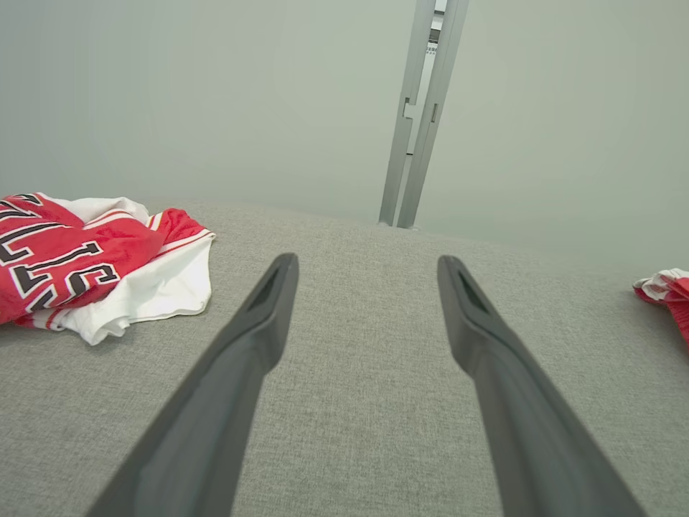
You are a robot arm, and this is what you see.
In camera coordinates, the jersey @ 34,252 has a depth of 253 millimetres.
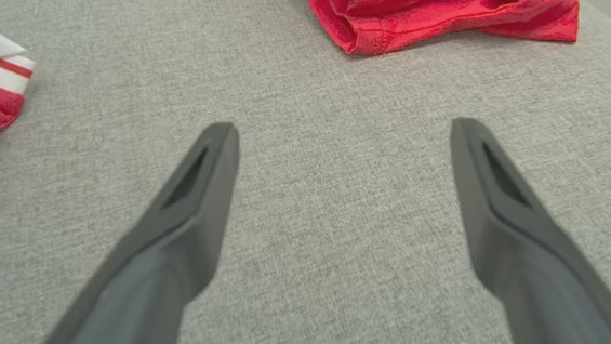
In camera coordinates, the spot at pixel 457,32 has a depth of 282 millimetres.
